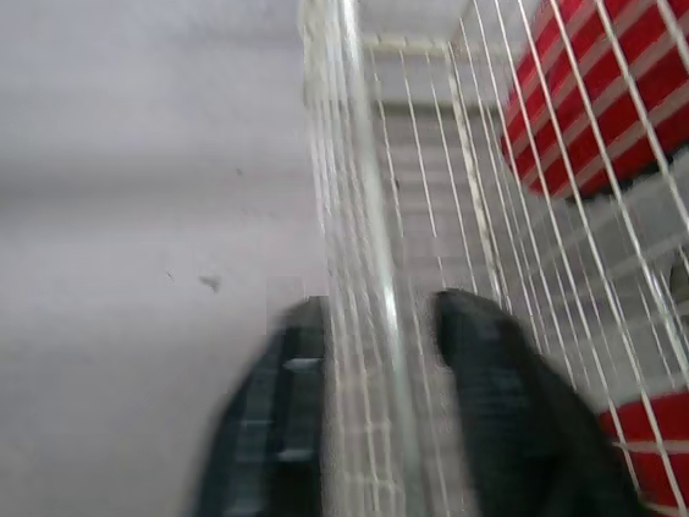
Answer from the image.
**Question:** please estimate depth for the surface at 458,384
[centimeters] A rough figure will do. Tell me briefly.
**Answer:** The camera is 8 cm from the surface at 458,384.

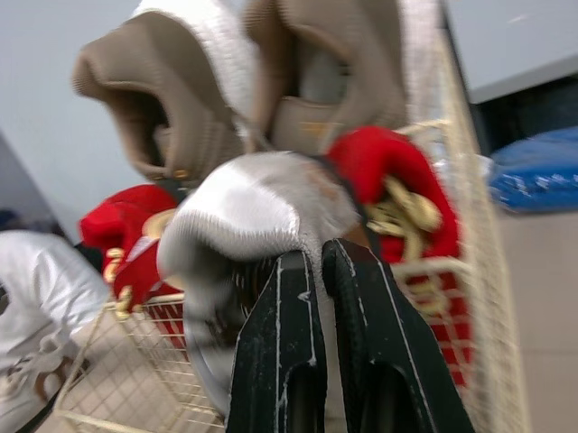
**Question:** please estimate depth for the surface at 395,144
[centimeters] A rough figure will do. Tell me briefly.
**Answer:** The camera is 15 cm from the surface at 395,144.

